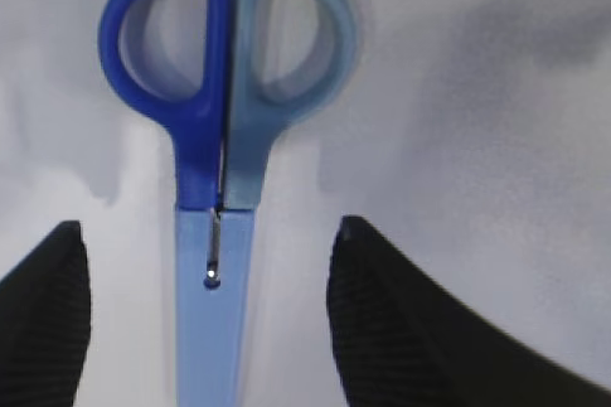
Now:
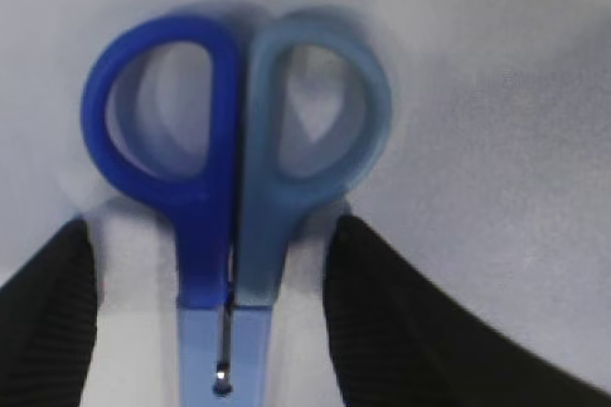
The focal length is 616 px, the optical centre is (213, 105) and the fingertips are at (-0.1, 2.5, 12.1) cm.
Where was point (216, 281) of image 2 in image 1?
[208, 186]
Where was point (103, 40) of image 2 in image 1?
out of view
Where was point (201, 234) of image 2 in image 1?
[196, 145]
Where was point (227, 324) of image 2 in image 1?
[216, 227]
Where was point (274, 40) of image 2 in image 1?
out of view
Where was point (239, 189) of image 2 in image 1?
[229, 109]
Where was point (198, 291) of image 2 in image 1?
[192, 195]
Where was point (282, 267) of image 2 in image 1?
[264, 177]
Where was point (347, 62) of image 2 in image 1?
[320, 2]
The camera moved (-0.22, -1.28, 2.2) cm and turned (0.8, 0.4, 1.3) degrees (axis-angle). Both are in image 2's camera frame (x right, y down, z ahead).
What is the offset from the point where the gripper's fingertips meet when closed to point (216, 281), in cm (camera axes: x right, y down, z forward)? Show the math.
Match in image 1: (208, 186)
Lens distortion: small
Corrected for the turn = (208, 186) rotated by (-0.8, -0.4, -1.3) degrees = (206, 195)
Shift in y = 195 - 281 = -86 px
Pixels from centre = 195 - 105 = 90 px
Depth = (focal length · move down - pixels from centre · move ahead) / shift = (616 · (-1.28) - 90 · 2.2) / (-86) = (-788.48 - 198) / (-86) = -986.48 / (-86) = 11.5 cm
Right of the camera = (x - centre x) · depth / focal length = (216 - 213) · 11.5 / 616 = 0.1 cm
Down from the camera = (y - centre y) · depth / focal length = (281 - 105) · 11.5 / 616 = 3.3 cm
From the fingertips = (right, down, depth) - fingertips = (0.1, 3.3, 11.5) - (-0.1, 2.5, 12.1) = (0.2, 0.8, -0.6) cm
Between the fingers? yes
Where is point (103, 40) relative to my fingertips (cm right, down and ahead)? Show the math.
Match in image 1: out of view, so can't triangulate
Depth ≈ 10.7 cm
Right of the camera = (x - centre x) · depth / focal length = (103 - 213) · 10.7 / 616 = -1.9 cm
Down from the camera = (y - centre y) · depth / focal length = (40 - 105) · 10.7 / 616 = -1.1 cm
From the fingertips = (right, down, depth) - fingertips = (-1.9, -1.1, 10.7) - (-0.1, 2.5, 12.1) = (-1.8, -3.6, -1.4) cm
Between the fingers? no
